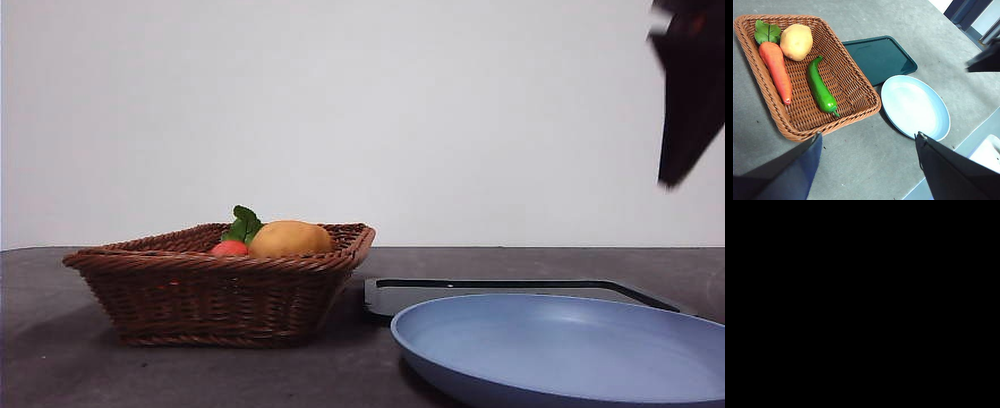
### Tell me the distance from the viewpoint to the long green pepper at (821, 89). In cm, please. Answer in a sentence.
The long green pepper at (821, 89) appears at a camera distance of 36.6 cm.

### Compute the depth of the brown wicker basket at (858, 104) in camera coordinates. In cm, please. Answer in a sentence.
The brown wicker basket at (858, 104) has a depth from the camera of 40.2 cm.

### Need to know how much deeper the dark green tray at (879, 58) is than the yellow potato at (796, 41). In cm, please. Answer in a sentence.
Relative to the camera, the dark green tray at (879, 58) is deeper than the yellow potato at (796, 41) by 17.9 cm.

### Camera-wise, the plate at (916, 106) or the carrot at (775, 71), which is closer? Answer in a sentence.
Comparing the plate at (916, 106) and the carrot at (775, 71), the smaller distance from the camera belongs to the carrot.

